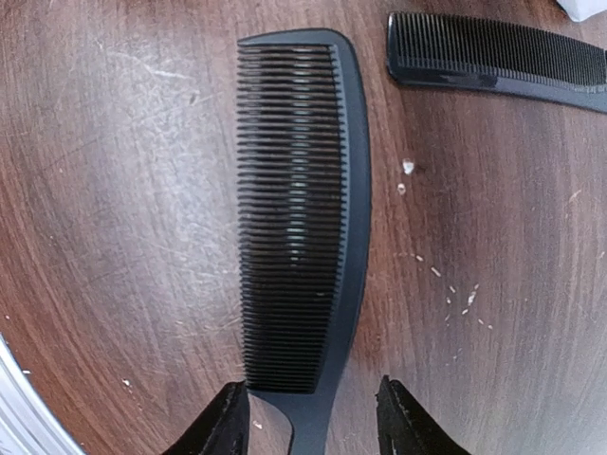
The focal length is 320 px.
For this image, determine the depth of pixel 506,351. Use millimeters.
102 millimeters
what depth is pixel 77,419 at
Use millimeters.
113 millimeters
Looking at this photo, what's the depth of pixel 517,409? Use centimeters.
11.4 centimeters
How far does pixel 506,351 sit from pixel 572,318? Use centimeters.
3.6 centimeters
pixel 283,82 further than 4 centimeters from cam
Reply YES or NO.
YES
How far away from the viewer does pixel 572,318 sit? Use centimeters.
10.0 centimeters
